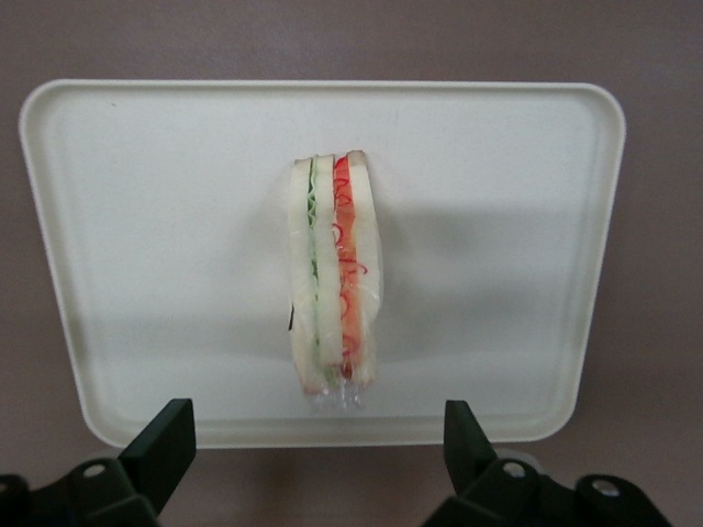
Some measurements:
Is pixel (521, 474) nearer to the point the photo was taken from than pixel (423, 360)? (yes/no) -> yes
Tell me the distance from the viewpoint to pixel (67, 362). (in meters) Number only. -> 0.321
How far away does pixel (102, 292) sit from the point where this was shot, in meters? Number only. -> 0.304
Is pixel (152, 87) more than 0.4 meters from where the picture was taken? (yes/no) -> no
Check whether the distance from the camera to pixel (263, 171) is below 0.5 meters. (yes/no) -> yes
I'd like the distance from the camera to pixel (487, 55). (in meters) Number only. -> 0.264
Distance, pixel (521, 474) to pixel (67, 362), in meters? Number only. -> 0.339
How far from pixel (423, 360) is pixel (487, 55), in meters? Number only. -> 0.216
